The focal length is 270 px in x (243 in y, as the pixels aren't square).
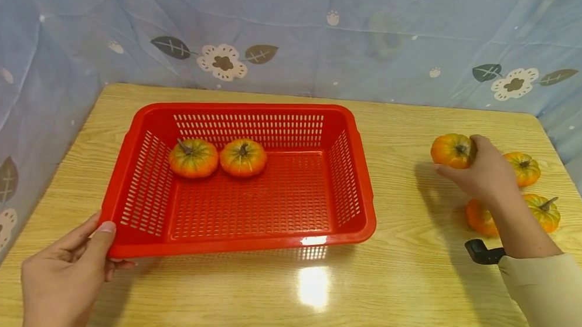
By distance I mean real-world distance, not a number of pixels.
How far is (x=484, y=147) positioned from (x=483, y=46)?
24.7 cm

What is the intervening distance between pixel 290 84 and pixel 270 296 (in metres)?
0.459

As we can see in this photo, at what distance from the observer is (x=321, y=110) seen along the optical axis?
46.6cm

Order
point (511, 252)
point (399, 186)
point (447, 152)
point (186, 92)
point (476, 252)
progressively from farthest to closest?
point (186, 92) > point (399, 186) > point (447, 152) > point (476, 252) > point (511, 252)

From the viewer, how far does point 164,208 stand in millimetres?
459

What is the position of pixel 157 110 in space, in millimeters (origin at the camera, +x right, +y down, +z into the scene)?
(-208, -92, 462)

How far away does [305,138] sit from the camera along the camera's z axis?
548mm

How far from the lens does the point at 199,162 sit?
467 mm

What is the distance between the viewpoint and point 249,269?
16.50 inches

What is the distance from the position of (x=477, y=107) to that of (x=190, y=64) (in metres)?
0.646

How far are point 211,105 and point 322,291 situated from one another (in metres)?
0.370

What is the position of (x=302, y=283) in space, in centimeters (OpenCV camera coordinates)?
(1.7, 20.2, 40.6)

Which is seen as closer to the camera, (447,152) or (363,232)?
(363,232)

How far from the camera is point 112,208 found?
0.366 m

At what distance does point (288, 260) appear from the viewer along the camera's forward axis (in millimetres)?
428

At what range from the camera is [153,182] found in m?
0.444

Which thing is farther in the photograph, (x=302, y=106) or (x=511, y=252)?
(x=302, y=106)

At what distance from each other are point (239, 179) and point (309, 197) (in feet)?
0.424

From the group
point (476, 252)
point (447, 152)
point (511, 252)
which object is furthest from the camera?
point (447, 152)

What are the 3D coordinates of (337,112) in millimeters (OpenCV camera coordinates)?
(79, -97, 468)

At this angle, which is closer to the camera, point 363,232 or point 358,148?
point 363,232

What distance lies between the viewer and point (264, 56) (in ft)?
1.804

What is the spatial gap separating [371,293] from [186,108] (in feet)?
1.433
